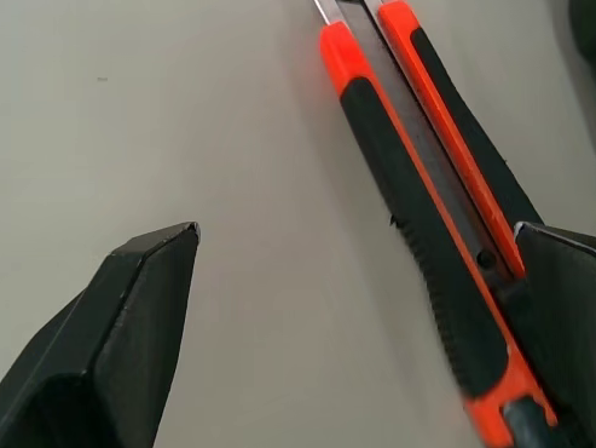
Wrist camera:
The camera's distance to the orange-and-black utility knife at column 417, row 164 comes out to 5.2 inches.
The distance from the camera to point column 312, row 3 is 5.8 inches.
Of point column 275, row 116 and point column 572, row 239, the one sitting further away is point column 275, row 116.
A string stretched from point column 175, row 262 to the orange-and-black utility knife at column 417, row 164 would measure 2.9 inches.
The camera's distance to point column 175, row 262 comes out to 3.5 inches.
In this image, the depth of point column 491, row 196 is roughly 5.2 inches.
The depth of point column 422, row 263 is 5.2 inches.
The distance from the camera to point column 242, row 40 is 5.6 inches.
